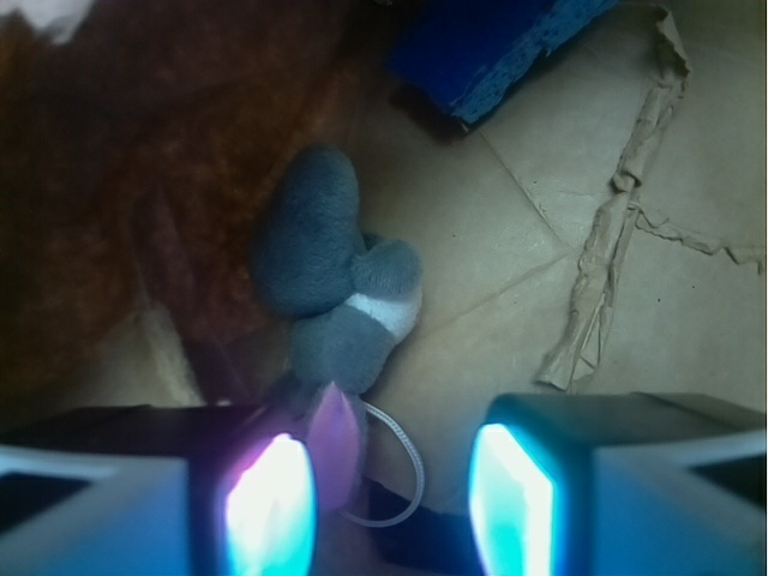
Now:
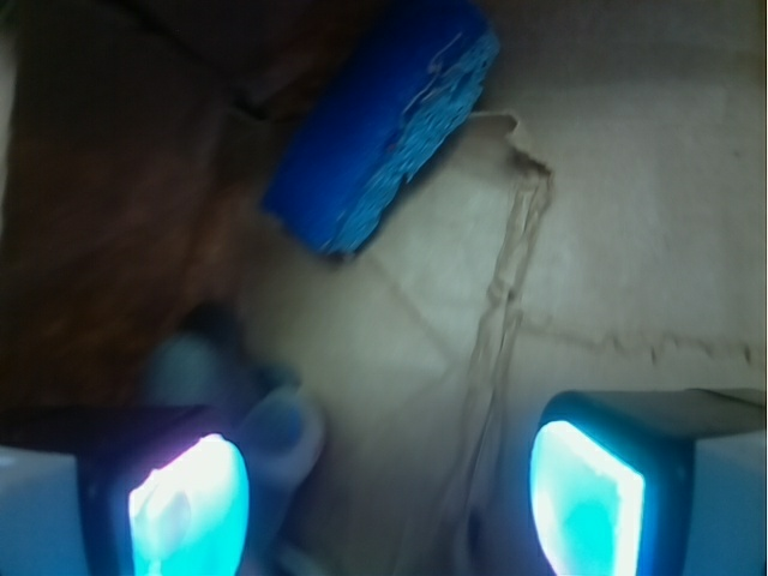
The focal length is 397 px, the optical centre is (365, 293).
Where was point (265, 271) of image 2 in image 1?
[369, 142]
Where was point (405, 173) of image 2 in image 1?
[545, 46]
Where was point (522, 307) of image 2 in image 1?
[640, 205]
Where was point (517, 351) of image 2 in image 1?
[631, 245]
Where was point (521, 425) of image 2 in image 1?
[628, 315]
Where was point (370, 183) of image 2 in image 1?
[517, 44]
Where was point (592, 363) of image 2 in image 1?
[704, 266]
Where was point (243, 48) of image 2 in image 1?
out of view
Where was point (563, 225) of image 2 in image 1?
[690, 130]
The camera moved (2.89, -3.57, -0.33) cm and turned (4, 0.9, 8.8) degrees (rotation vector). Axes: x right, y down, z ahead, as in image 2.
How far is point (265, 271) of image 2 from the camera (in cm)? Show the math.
Match in image 1: (369, 142)
Lens distortion: small
Corrected for the turn = (369, 142) rotated by (-4, -0.9, -8.8) degrees = (342, 174)
Disparity in y = 174 - 271 = -97 px
Pixels from centre = 174 - 293 = -119 px
Depth = (focal length · move down - pixels from centre · move ahead) / disparity = (397 · (-3.57) - (-119) · (-0.33)) / (-97) = (-1417.29 - 39.27) / (-97) = -1456.56 / (-97) = 15.0 cm
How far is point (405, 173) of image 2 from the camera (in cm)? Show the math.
Match in image 1: (545, 46)
Lens distortion: too large to triangulate
Depth by eye ≈ 12.1 cm
